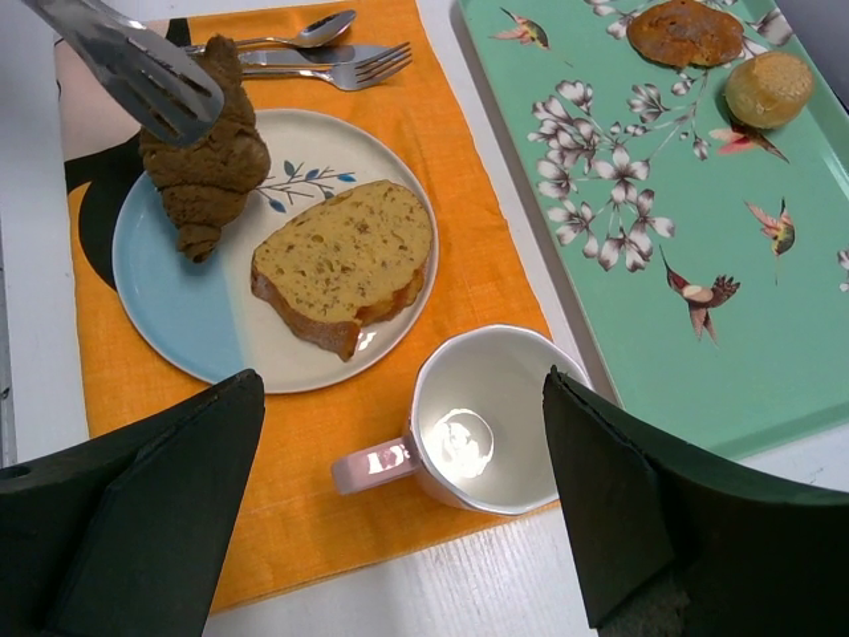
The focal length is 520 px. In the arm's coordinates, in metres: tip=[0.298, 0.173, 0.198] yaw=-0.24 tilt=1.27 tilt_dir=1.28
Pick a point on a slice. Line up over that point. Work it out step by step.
Slice: at (342, 266)
Spot straight below the gripper: (380, 434)
Offset right in the picture ≈ -0.024 m
Offset up in the picture ≈ 0.114 m
Picture right, in the arm's axes = (cos(yaw), sin(yaw)) = (cos(-0.24), sin(-0.24)) = (0.971, -0.238)
Picture up, in the arm's axes = (-sin(yaw), cos(yaw)) = (0.238, 0.971)
Move = offset right · picture right + offset up · picture up = -0.024 · (0.971, -0.238) + 0.114 · (0.238, 0.971) = (0.004, 0.116) m
Target = tip + move = (0.298, 0.173) + (0.004, 0.116) = (0.302, 0.289) m
Length of the move = √(0.004² + 0.116²) = 0.116 m
Lined up to begin with (within 0.02 m)? 0.116 ≥ 0.02, so no
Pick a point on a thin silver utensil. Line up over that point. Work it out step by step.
Thin silver utensil: at (151, 78)
Spot straight below the gripper: (380, 434)
Offset right in the picture ≈ -0.128 m
Offset up in the picture ≈ 0.178 m
Picture right, in the arm's axes = (cos(yaw), sin(yaw)) = (cos(-0.24), sin(-0.24)) = (0.971, -0.238)
Picture up, in the arm's axes = (-sin(yaw), cos(yaw)) = (0.238, 0.971)
Move = offset right · picture right + offset up · picture up = -0.128 · (0.971, -0.238) + 0.178 · (0.238, 0.971) = (-0.082, 0.203) m
Target = tip + move = (0.298, 0.173) + (-0.082, 0.203) = (0.216, 0.376) m
Length of the move = √((-0.082)² + 0.203²) = 0.219 m
Lined up to begin with (within 0.02 m)? 0.219 ≥ 0.02, so no
